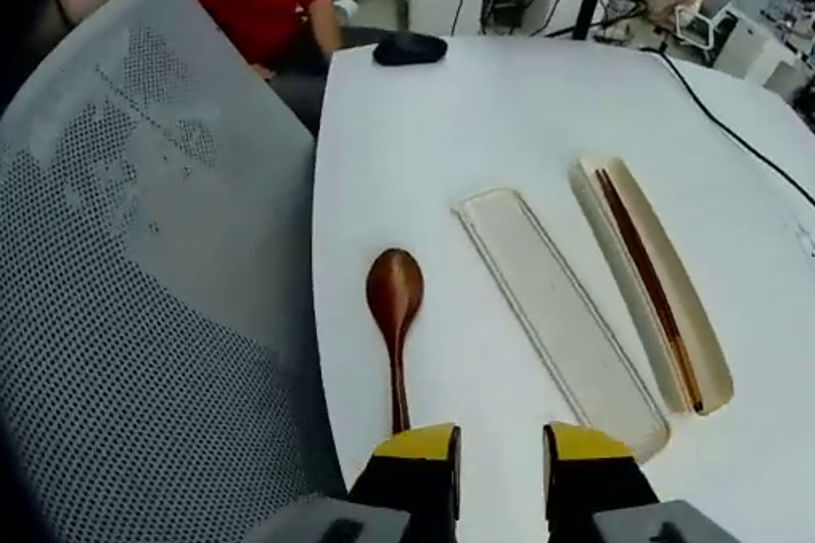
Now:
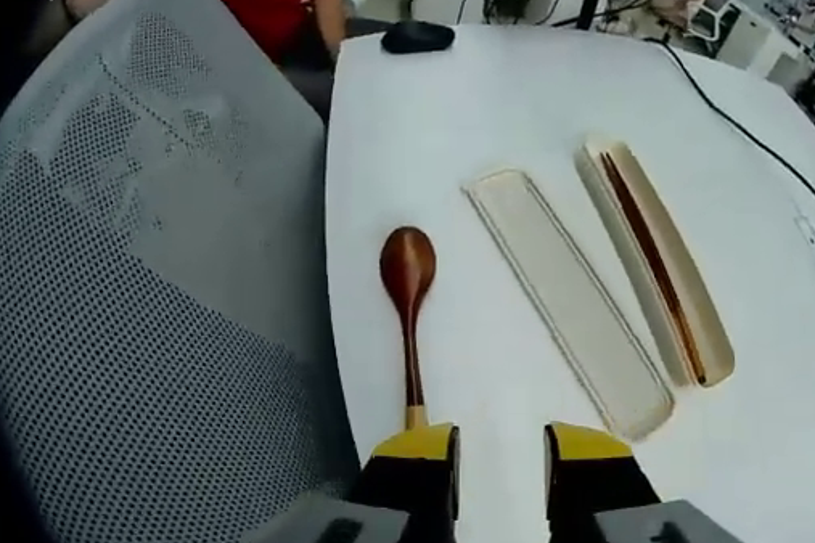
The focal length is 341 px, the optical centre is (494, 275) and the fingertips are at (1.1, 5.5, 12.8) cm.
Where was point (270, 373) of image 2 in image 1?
[260, 378]
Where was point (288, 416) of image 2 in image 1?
[274, 426]
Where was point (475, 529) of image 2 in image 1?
[472, 531]
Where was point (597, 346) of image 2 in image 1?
[590, 373]
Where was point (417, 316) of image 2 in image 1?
[404, 342]
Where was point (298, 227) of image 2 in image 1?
[286, 236]
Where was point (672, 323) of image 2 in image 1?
[670, 351]
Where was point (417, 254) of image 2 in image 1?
[405, 279]
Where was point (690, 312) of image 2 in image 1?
[689, 339]
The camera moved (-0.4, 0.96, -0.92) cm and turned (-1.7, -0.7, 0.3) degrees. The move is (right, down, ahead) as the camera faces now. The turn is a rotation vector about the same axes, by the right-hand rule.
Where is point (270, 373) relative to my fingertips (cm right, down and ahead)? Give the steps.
Match in image 1: (260, 378)
Lens distortion: too large to triangulate
Estimated depth ≈ 17.1 cm
Right of the camera ≈ -13.8 cm
Down from the camera ≈ 6.1 cm
From the fingertips = (right, down, depth) - fingertips = (-13.8, 6.1, 17.1) - (1.1, 5.5, 12.8) = (-14.9, 0.6, 4.3) cm
Between the fingers? no
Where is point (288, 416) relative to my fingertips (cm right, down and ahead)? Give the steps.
Match in image 1: (274, 426)
Lens distortion: too large to triangulate
Estimated depth ≈ 17.2 cm
Right of the camera ≈ -13.0 cm
Down from the camera ≈ 8.9 cm
From the fingertips = (right, down, depth) - fingertips = (-13.0, 8.9, 17.2) - (1.1, 5.5, 12.8) = (-14.1, 3.4, 4.4) cm
Between the fingers? no
